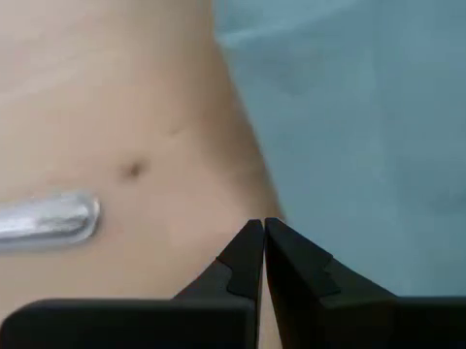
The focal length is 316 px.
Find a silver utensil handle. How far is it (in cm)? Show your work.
Location: (14, 225)
Endpoints: (7, 203), (13, 250)
Size in the image = sqrt((13 - 7)^2 + (250 - 203)^2) = 47 px
Real size ≈ 1.8 cm
Depth = focal length * real size / size in the image = 316 * 1.8 / 47 = 12.1 cm
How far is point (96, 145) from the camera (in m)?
0.137
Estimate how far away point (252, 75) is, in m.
0.131
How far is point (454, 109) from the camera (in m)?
0.149
